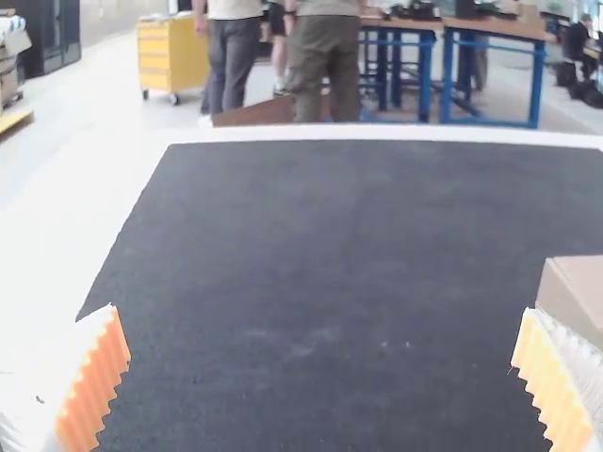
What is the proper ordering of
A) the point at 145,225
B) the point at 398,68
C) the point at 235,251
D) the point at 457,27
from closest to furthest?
the point at 235,251
the point at 145,225
the point at 457,27
the point at 398,68

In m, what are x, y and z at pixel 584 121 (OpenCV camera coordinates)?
(2.832, -1.238, 4.889)

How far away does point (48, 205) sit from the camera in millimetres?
705

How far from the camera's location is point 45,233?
2.060ft

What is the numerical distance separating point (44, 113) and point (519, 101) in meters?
5.129

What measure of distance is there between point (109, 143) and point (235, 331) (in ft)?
2.288

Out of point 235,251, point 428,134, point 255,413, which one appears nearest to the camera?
point 255,413

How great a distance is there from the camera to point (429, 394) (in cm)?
37.4

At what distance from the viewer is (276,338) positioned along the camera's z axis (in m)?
0.435

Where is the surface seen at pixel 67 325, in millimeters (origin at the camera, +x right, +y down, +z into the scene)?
(-259, 91, 457)

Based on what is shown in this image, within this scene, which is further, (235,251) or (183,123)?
(183,123)

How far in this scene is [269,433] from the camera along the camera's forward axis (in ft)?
1.105

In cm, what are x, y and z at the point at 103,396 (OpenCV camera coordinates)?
(-5.2, 3.8, 10.7)

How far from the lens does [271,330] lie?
17.52 inches

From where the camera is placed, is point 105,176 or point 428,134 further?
point 428,134

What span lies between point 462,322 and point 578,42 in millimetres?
7038

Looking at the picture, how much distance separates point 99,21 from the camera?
24.724 feet

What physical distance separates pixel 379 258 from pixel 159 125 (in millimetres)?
3939

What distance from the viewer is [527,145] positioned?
98.5 cm

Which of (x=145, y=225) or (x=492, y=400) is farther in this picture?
(x=145, y=225)

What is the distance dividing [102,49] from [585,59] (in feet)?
25.627

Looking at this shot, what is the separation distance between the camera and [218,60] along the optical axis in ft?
11.246

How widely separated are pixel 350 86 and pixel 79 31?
20.963 ft
